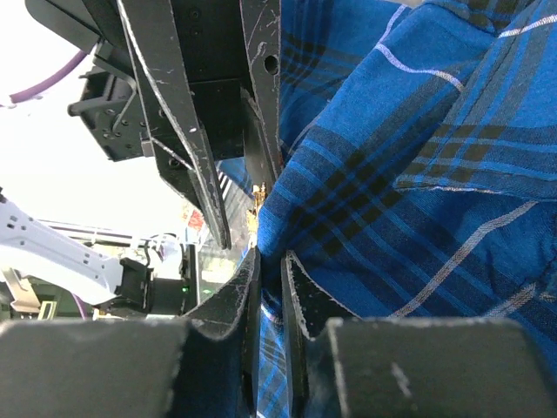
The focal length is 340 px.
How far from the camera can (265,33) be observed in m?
0.159

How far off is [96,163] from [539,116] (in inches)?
31.33

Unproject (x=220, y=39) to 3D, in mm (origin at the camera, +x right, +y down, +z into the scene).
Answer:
(-28, -85, 168)

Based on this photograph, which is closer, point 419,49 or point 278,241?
point 278,241

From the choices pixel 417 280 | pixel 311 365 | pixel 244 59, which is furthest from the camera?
pixel 244 59

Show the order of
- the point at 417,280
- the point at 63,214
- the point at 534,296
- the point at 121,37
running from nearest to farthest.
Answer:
the point at 534,296 < the point at 417,280 < the point at 121,37 < the point at 63,214

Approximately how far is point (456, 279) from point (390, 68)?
10.7cm

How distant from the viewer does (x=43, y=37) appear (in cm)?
54.7

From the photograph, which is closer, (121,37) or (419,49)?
(419,49)

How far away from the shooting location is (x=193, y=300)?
1.936 ft

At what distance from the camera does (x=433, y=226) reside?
150 millimetres

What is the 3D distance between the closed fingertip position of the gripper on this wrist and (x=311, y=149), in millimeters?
50

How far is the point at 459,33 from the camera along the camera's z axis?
0.179m

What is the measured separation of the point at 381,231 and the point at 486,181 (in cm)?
4.7

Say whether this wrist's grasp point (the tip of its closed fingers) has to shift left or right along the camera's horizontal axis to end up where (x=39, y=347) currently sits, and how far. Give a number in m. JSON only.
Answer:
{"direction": "left", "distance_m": 0.021}

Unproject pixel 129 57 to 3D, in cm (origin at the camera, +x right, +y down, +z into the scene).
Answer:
(-11.1, -11.5, 25.4)

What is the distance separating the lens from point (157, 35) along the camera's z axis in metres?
0.144

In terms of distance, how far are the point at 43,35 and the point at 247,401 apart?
26.88 inches

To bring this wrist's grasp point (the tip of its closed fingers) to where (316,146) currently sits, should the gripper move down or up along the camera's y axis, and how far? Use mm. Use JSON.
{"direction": "up", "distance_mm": 49}

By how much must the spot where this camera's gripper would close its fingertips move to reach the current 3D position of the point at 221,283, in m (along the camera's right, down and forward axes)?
(-0.077, 0.083, 0.333)

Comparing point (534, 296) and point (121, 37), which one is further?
point (121, 37)

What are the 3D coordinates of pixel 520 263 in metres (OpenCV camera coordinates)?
(0.094, 0.021, 0.130)

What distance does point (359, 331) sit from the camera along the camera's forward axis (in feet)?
0.109

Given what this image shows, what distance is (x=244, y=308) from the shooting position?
8.5cm

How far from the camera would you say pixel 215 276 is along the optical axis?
1.681ft

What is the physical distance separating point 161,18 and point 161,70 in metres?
0.021

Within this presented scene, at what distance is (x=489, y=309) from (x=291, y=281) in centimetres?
8.8
